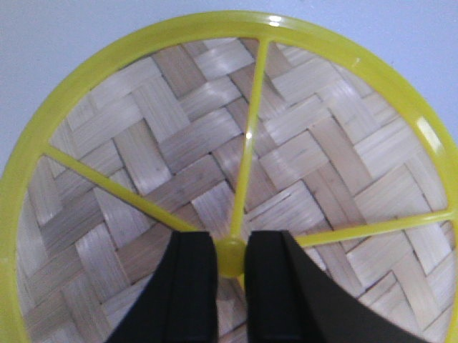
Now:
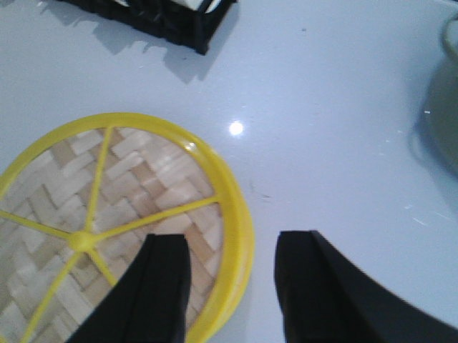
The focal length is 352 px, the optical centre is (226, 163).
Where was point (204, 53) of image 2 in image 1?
out of view
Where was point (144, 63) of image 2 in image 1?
out of view
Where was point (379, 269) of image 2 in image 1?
out of view
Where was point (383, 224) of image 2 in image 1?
out of view
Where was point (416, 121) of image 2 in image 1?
out of view
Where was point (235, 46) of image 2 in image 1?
out of view
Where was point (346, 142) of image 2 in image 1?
out of view
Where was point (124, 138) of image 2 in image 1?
[292, 66]
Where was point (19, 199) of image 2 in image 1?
[98, 139]
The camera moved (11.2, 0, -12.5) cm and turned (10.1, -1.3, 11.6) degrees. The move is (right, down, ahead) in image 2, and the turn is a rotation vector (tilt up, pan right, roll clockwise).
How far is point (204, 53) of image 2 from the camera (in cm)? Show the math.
Match in image 1: out of view, so can't triangulate
Depth ≈ 50.6 cm
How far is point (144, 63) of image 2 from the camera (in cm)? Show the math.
Match in image 1: out of view, so can't triangulate
Depth ≈ 51.2 cm
